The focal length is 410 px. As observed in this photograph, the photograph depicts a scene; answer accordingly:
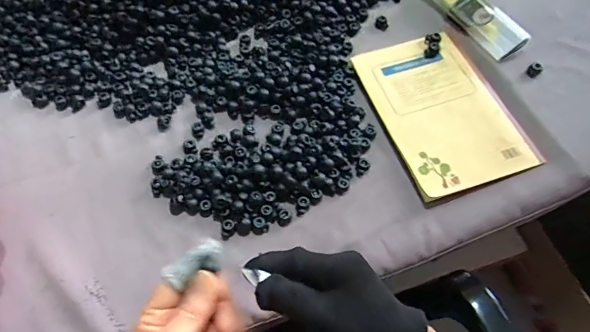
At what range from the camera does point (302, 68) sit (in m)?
0.511

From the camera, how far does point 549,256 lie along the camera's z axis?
808mm

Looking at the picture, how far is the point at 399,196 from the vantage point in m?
0.468

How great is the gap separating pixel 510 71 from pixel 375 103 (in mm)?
173

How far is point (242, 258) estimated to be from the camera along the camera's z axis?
0.421 meters

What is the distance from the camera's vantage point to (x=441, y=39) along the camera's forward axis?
1.813 feet

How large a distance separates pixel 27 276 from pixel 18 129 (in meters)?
0.193

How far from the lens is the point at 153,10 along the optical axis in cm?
52.3

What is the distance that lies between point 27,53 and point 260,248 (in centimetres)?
39.7

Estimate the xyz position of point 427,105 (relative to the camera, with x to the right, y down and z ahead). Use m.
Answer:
(0.157, -0.073, 0.518)

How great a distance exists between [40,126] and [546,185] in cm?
58.9

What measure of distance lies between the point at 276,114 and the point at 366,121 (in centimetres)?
10.8

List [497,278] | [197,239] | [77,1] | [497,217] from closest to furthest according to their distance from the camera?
[197,239] < [497,217] < [77,1] < [497,278]

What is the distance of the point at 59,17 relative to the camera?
51.8cm

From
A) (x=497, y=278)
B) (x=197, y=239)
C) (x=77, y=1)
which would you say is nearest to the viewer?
(x=197, y=239)

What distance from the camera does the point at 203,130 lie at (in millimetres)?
487

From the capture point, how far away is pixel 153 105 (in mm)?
486

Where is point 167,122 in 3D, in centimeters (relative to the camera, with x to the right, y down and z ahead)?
(-15.5, -5.3, 48.2)

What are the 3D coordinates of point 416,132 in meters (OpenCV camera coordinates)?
(0.142, -0.040, 0.506)

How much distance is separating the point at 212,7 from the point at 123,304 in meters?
0.381

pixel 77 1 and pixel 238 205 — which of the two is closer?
pixel 238 205

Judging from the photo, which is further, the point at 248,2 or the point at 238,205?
the point at 248,2

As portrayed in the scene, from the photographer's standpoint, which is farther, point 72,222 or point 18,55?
point 18,55
